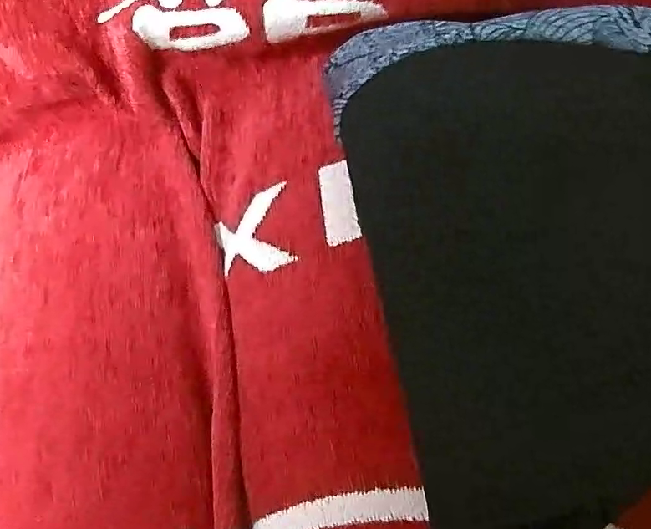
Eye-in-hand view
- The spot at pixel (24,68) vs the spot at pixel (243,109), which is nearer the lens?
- The spot at pixel (24,68)
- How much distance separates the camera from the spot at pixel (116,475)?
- Approx. 20.7 centimeters
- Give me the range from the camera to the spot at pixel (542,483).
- Approx. 11.0 centimeters
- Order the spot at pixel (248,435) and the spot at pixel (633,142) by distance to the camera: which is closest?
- The spot at pixel (633,142)
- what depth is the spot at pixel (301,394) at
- Approx. 21.5 centimeters
